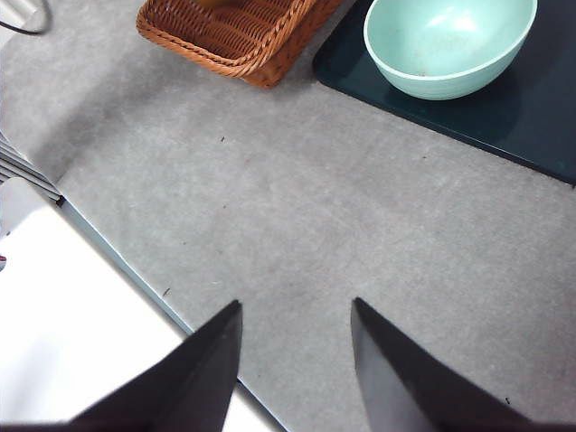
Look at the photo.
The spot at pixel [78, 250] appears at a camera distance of 42.1cm.
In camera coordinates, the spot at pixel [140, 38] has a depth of 52.7cm.
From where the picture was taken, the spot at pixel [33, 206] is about 47.2cm away.
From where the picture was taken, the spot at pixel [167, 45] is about 40.3cm away.
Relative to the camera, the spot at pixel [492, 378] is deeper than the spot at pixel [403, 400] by 17.6cm.
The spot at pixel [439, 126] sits 32.7cm from the camera.
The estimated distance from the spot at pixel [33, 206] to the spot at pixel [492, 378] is 48.5cm.
